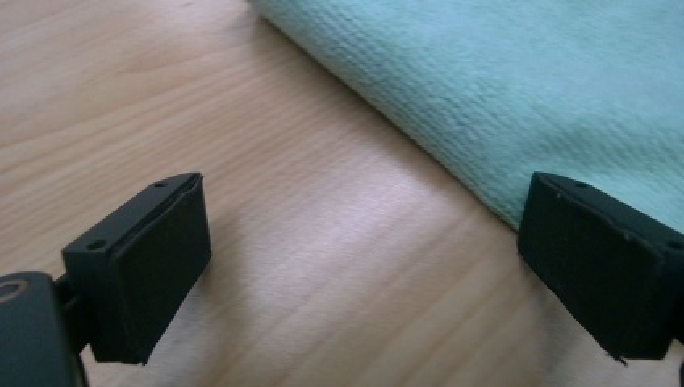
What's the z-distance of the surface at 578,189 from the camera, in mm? 77 mm from the camera.
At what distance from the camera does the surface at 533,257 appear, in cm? About 8.8 cm from the camera.
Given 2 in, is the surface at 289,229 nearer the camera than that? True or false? False.
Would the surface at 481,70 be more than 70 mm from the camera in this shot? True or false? True.
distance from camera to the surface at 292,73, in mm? Around 127 mm.
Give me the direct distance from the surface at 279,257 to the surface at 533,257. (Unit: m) About 0.067 m, straight-line.
